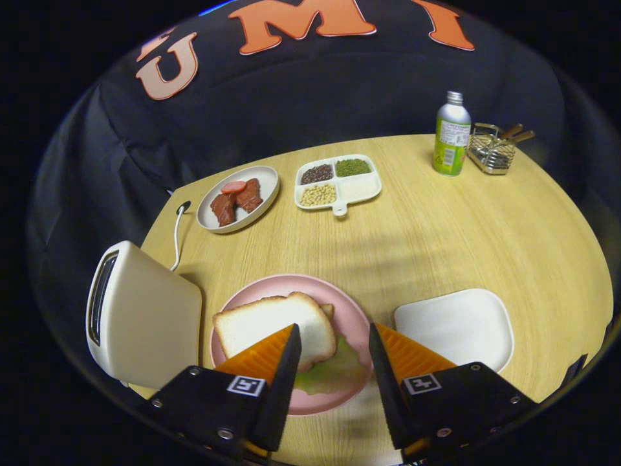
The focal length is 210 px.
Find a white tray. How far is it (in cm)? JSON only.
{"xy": [356, 188], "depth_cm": 37.9}
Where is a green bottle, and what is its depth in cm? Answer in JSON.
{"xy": [454, 122], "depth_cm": 27.2}
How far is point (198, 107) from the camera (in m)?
0.45
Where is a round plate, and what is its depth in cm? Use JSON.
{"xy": [261, 172], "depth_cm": 46.5}
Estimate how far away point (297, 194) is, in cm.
39.3
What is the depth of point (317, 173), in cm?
43.3
